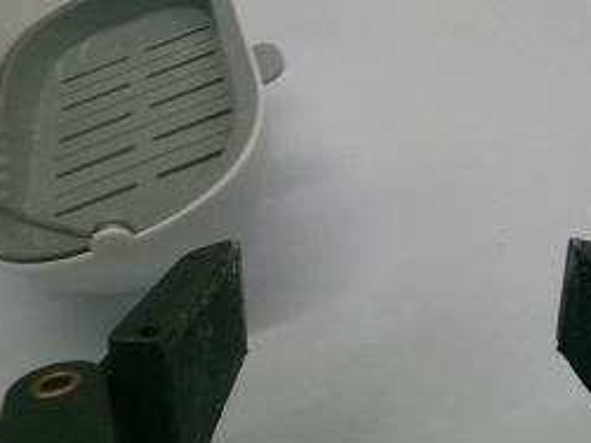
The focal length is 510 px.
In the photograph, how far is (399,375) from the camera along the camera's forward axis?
0.480 ft

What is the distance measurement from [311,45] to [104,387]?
8.73 inches

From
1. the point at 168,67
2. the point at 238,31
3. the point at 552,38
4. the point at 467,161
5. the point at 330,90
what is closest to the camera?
the point at 238,31

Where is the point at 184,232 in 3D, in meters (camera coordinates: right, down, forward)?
(-0.026, 0.003, 0.127)

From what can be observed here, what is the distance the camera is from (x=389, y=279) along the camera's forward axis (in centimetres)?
16.8

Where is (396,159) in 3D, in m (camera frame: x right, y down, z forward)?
(0.042, -0.025, 0.205)

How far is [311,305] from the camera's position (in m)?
0.16

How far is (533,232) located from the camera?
17.9 centimetres

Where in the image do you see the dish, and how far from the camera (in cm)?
[104,114], 17.7 cm

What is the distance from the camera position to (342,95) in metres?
0.23

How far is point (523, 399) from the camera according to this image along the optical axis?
14.0 cm

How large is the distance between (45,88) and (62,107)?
14 mm

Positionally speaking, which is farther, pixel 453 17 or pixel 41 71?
pixel 453 17

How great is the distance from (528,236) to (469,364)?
2.29 inches

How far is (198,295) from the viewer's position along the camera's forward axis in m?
0.08

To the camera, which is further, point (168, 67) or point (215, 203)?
point (168, 67)

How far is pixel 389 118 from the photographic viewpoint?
0.22 meters

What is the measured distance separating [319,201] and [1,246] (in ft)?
0.33
